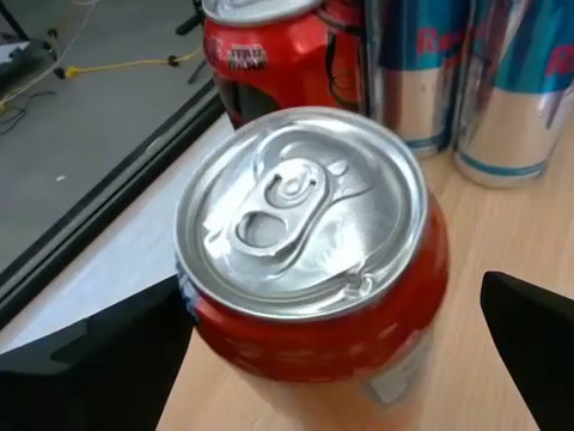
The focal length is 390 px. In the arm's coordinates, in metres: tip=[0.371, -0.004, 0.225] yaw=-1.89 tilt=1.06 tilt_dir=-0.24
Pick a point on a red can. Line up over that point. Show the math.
Red can: at (310, 259)
Spot straight below the gripper: (337, 286)
Error right in the image ≈ -0.004 m
Error up in the image ≈ -0.015 m (as if seen from straight overhead; perspective puts the point's pixel above the landing spot)
Image right, in the arm's axes = (cos(yaw), sin(yaw)) = (cos(-1.89), sin(-1.89)) = (-0.314, -0.949)
Image up, in the arm's axes = (-sin(yaw), cos(yaw)) = (0.949, -0.314)
Move = error right × image right + error up × image up = -0.004 × (-0.314, -0.949) + (-0.015) × (0.949, -0.314) = (-0.013, 0.009) m
Target = tip + move = (0.371, -0.004) + (-0.013, 0.009) = (0.358, 0.005) m
Distance to move = √((-0.013)² + 0.009²) = 0.016 m
Lined up before moving (within 0.02 m)? 0.016 < 0.02, so yes
